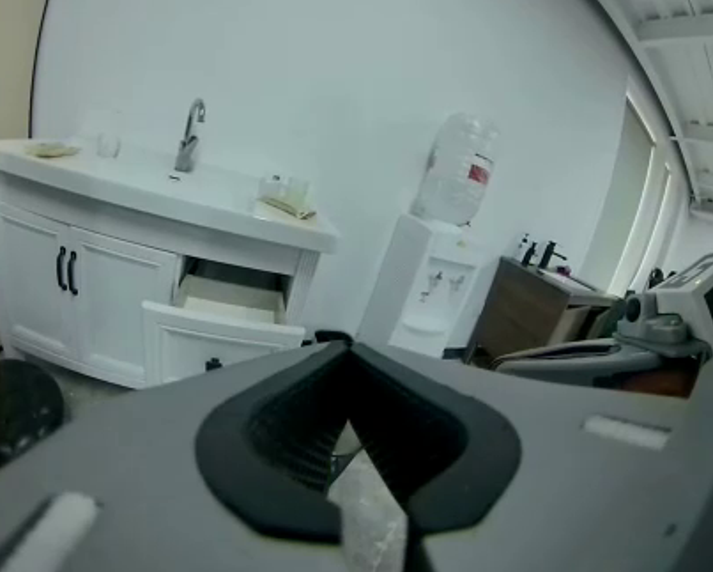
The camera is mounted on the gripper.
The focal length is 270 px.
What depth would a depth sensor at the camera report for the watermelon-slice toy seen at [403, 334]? no watermelon-slice toy in view
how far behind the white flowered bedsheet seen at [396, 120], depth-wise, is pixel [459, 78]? not in the image
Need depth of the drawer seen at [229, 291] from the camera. 66.7 cm
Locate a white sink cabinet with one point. [117, 278]
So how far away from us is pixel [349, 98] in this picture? 86.7 cm
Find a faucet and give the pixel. [190, 135]
